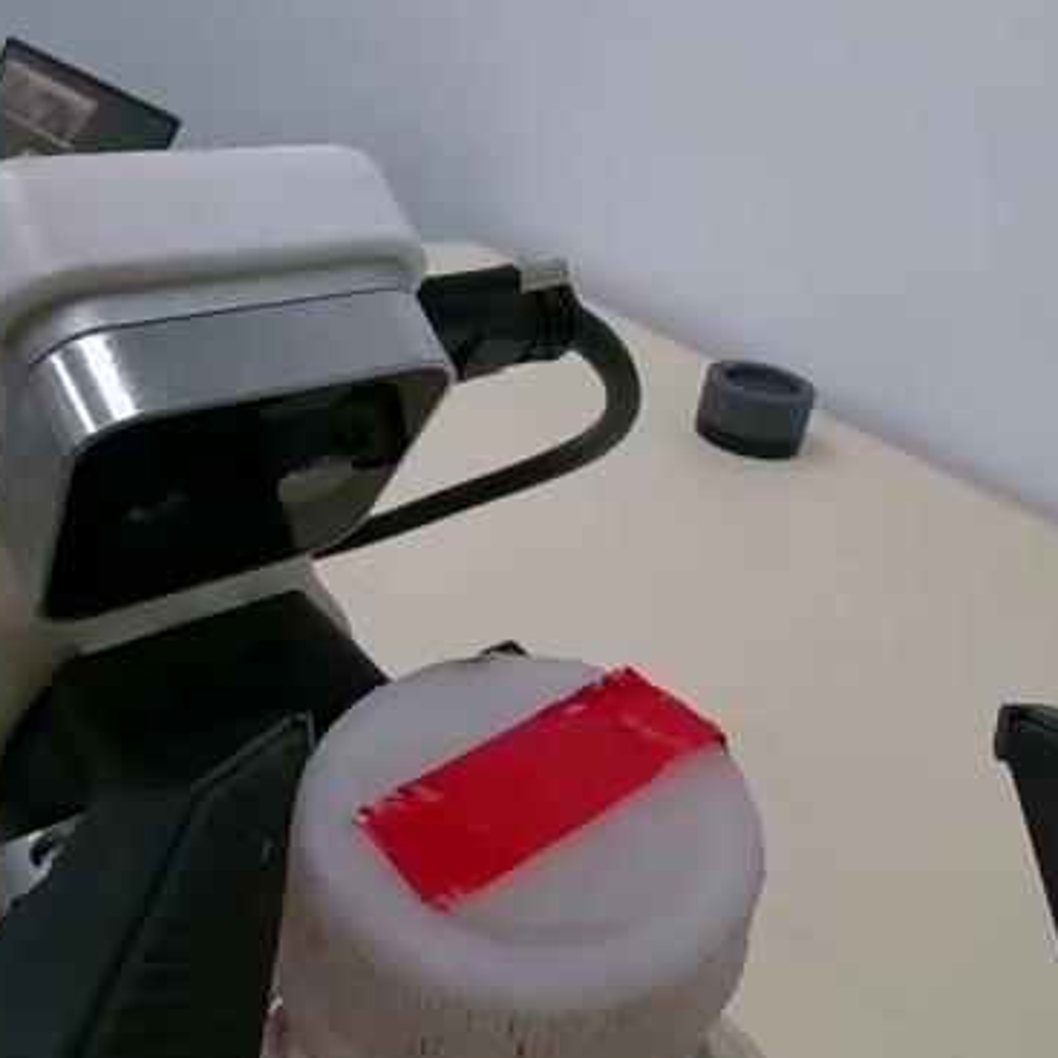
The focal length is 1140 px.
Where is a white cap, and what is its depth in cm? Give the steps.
Position in the image: (517, 1021)
Endpoints: (290, 884), (748, 935)
Apparent span = √((748 - 290)² + (935 - 884)²) = 461 px
Physical span ≈ 3.9 cm
Distance = focal length · physical span / apparent span = 1140 · 3.9 / 461 = 9.6 cm
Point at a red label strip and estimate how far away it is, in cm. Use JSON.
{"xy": [454, 828], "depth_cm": 9.8}
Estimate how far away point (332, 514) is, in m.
0.14
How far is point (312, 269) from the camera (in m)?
0.11
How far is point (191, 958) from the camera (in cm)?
7.2
